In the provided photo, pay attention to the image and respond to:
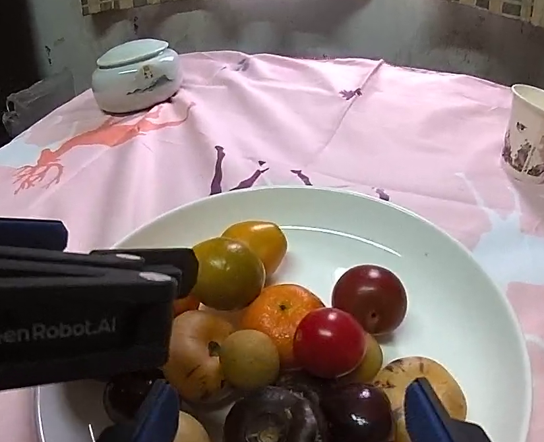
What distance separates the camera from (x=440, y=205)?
1.043ft

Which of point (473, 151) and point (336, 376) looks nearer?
point (336, 376)

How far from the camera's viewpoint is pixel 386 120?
0.45 m

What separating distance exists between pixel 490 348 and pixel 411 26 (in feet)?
3.28

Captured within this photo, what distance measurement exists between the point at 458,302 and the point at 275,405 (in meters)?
0.13

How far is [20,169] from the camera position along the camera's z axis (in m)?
0.45

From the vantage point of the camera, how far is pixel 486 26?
859 millimetres

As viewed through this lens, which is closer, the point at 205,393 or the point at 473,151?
the point at 205,393

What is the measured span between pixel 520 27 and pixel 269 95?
30.55 inches

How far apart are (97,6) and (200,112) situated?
102.7 cm

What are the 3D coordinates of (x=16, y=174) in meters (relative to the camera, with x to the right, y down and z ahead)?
(-0.322, -0.071, 0.439)

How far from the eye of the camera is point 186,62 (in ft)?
2.31

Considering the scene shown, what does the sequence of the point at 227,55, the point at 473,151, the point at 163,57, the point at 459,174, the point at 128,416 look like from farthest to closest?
1. the point at 227,55
2. the point at 163,57
3. the point at 473,151
4. the point at 459,174
5. the point at 128,416

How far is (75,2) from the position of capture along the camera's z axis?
4.052 feet

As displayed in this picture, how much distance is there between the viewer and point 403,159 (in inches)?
15.06

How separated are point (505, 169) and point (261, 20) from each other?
37.47 inches

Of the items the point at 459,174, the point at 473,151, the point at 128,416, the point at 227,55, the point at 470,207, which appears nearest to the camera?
the point at 128,416

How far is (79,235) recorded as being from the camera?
0.32 metres

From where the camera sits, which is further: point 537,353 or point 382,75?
point 382,75

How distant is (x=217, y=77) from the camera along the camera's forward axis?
61.4 cm

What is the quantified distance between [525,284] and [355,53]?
0.97 m

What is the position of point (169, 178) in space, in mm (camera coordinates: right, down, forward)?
(-98, -42, 382)

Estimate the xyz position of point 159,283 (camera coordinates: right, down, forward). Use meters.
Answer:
(-0.024, 0.013, 0.084)
